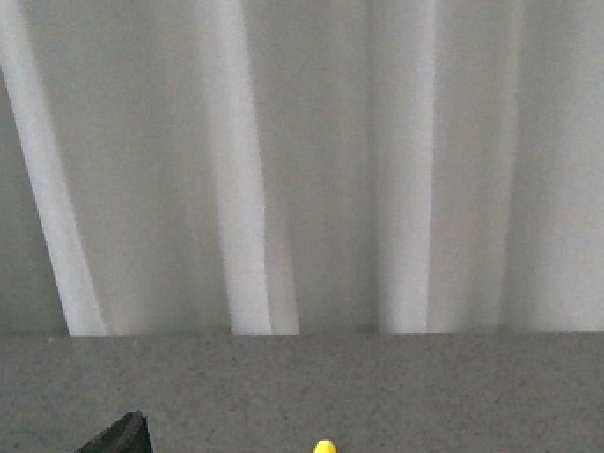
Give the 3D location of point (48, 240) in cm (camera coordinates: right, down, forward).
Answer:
(-21.9, 1.4, 63.5)

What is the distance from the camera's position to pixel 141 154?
0.635m

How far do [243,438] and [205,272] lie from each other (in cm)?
21.8

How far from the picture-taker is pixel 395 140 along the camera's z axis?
1.895ft

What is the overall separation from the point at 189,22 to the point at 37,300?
1.148 ft

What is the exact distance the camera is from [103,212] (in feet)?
2.062

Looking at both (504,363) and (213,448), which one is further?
(504,363)

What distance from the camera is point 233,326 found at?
69.3 cm

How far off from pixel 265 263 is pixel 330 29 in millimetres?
203

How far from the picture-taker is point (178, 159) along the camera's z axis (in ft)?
2.152

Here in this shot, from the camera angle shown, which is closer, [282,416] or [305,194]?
[282,416]

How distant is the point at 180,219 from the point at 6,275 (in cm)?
18.5

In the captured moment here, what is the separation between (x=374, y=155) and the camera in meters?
0.618

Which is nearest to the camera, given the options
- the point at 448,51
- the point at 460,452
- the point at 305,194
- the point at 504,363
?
the point at 460,452

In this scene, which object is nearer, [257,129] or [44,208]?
[257,129]

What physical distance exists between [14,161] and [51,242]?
0.106m

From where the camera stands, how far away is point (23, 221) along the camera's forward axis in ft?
2.339

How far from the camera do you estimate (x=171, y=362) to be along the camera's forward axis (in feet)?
2.049

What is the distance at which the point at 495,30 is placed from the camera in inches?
22.02

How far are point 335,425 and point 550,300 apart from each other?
252mm

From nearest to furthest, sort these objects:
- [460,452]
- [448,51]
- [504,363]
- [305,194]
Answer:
[460,452]
[448,51]
[504,363]
[305,194]

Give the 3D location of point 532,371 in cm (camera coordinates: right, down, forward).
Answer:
(19.6, 12.3, 57.4)

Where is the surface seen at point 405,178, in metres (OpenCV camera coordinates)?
(0.087, -0.039, 0.583)
